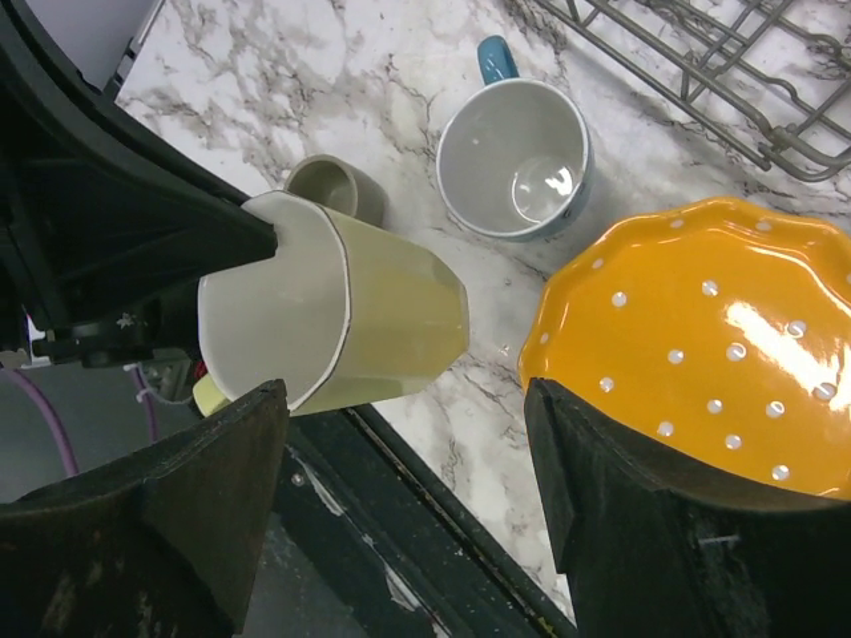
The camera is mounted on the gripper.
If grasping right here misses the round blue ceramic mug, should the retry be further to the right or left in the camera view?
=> Right.
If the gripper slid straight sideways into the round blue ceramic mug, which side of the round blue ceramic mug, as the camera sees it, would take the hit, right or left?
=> Left.
